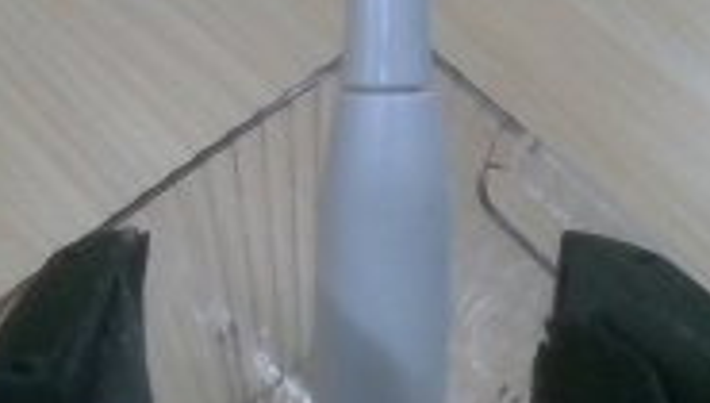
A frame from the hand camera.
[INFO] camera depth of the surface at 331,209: 136 millimeters
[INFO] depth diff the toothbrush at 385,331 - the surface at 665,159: -150 millimeters
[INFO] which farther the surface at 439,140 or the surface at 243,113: The surface at 243,113
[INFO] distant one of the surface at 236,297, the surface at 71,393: The surface at 236,297
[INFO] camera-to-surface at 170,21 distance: 299 millimeters
